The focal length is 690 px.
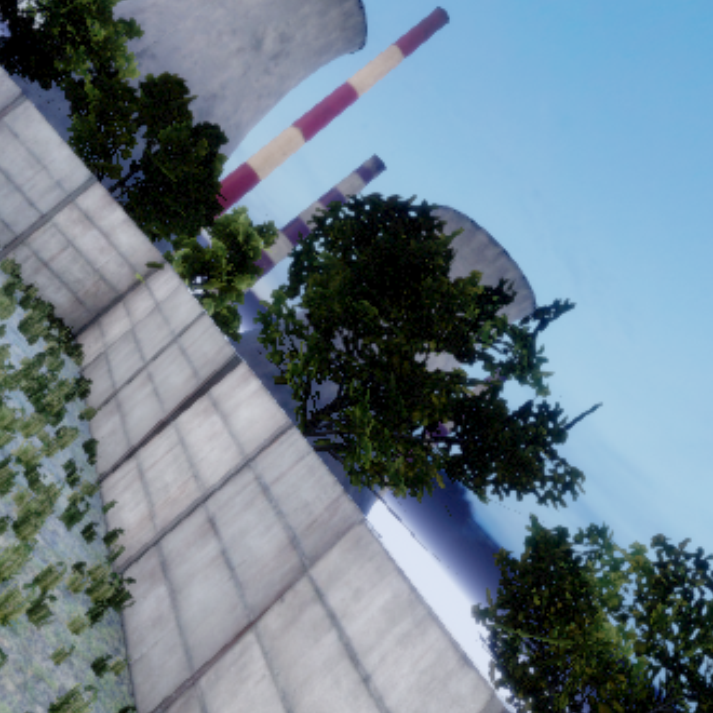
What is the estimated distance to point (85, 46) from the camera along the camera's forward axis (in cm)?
2270

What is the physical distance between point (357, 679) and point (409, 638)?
2.22 feet

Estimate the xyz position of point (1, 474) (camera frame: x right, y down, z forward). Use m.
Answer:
(-5.02, 1.63, 9.38)

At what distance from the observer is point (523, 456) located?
1392cm

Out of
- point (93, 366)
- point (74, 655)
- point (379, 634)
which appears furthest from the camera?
point (93, 366)

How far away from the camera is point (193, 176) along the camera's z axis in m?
22.8

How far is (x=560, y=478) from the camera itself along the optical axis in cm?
1532

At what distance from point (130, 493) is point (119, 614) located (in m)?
2.67

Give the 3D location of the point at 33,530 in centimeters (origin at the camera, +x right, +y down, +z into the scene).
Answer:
(-440, 233, 916)

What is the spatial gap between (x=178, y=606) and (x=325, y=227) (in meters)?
8.57

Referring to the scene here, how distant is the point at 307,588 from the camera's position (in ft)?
28.0

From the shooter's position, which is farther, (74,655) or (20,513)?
(20,513)

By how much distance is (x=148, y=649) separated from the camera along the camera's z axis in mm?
9492

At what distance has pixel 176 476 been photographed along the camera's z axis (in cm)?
1211

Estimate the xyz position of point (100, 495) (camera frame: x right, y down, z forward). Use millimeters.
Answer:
(-4947, 2625, 13036)

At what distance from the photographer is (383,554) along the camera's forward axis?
8237 mm

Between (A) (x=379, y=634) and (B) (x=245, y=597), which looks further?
(B) (x=245, y=597)

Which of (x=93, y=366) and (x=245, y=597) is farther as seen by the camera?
(x=93, y=366)

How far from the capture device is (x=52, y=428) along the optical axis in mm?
13280

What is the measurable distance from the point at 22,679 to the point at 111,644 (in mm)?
2320

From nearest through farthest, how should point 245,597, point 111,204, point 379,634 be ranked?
point 379,634
point 245,597
point 111,204

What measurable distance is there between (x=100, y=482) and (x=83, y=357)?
20.5 feet

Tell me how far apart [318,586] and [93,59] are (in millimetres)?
22279
